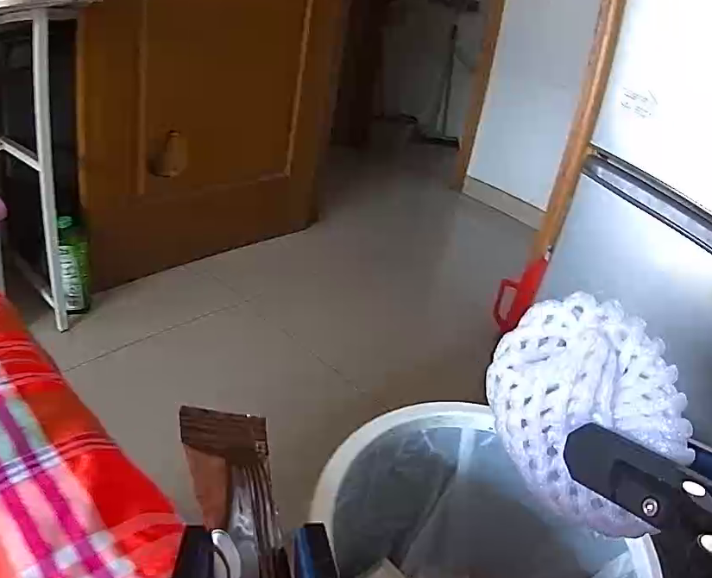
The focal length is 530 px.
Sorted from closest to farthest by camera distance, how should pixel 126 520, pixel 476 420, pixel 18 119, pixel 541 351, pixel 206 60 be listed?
pixel 541 351
pixel 126 520
pixel 476 420
pixel 18 119
pixel 206 60

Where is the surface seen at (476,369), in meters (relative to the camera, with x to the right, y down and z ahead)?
(0.308, 0.192, 1.311)

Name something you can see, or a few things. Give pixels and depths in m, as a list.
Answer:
- brown wrapper [237, 493]: 0.116 m

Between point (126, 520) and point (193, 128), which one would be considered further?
point (193, 128)

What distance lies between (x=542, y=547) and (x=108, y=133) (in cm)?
112.1

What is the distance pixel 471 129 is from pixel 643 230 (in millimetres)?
2020

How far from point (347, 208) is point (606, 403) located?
6.312 ft

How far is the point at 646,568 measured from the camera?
0.28 meters

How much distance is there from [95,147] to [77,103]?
0.12m

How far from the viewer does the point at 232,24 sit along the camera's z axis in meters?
1.18

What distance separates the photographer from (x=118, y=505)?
19.3cm

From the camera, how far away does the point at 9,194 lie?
110.7 centimetres

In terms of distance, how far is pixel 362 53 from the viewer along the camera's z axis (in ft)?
8.97

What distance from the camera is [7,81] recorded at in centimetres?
98.9

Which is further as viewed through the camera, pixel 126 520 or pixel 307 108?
pixel 307 108

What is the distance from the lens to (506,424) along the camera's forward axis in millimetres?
159

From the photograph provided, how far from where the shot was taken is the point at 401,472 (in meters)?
0.37

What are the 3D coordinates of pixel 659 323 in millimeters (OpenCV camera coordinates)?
(391, 21, 602)
